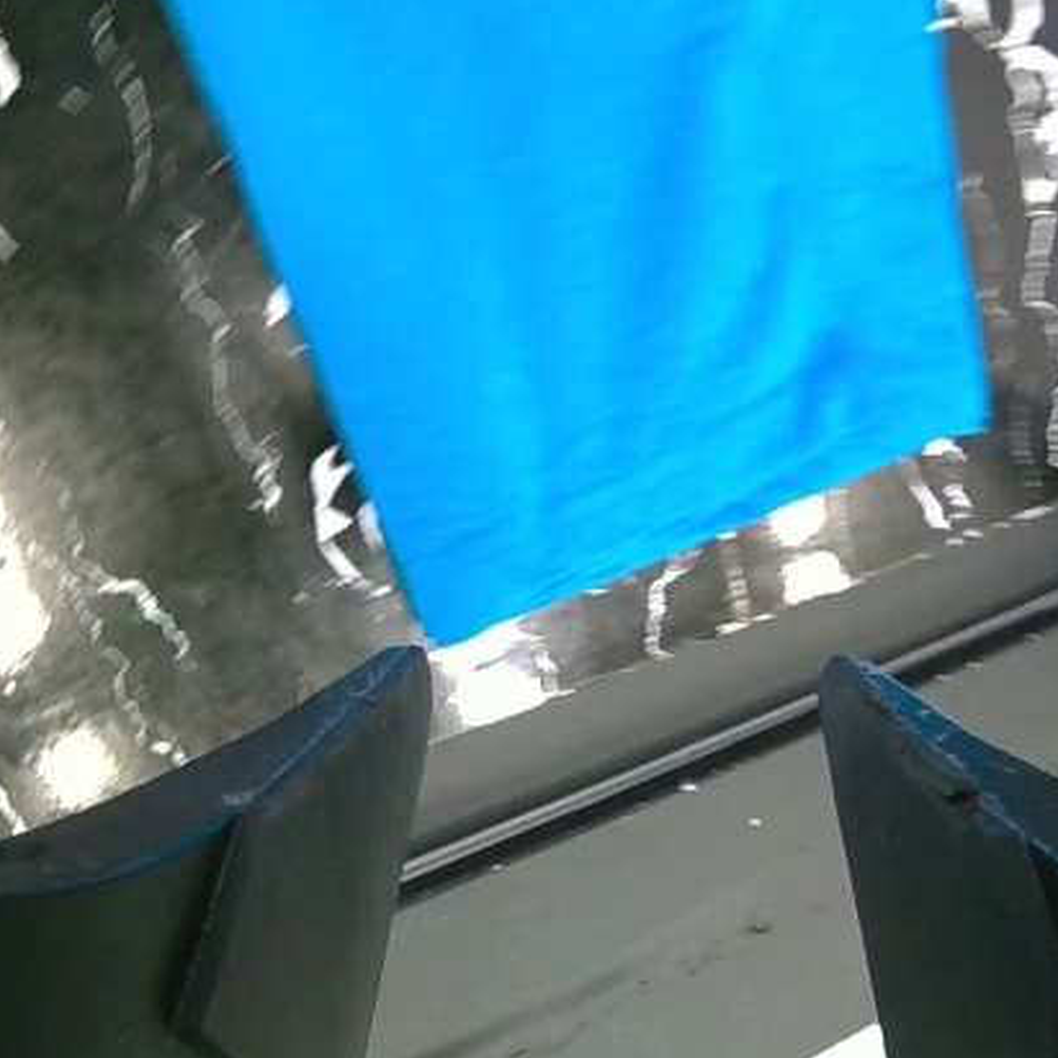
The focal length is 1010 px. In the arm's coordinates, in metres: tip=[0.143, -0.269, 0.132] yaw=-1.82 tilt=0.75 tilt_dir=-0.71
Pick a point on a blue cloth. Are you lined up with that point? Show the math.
Blue cloth: pixel (601, 194)
Where the gripper would land if it went straight down: (452, 544)
Error right in the image ≈ 0.039 m
Error up in the image ≈ 0.086 m
Image right, in the arm's axes = (cos(yaw), sin(yaw)) = (cos(-1.82), sin(-1.82)) = (-0.247, -0.969)
Image up, in the arm's axes = (-sin(yaw), cos(yaw)) = (0.969, -0.247)
Move = error right · image right + error up · image up = 0.039 · (-0.247, -0.969) + 0.086 · (0.969, -0.247) = (0.074, -0.059) m
Goal = tip + move = (0.143, -0.269) + (0.074, -0.059) = (0.217, -0.328) m
Distance to move = √(0.074² + (-0.059)²) = 0.095 m
Lined up (within 0.02 m)? 0.095 ≥ 0.02, so no
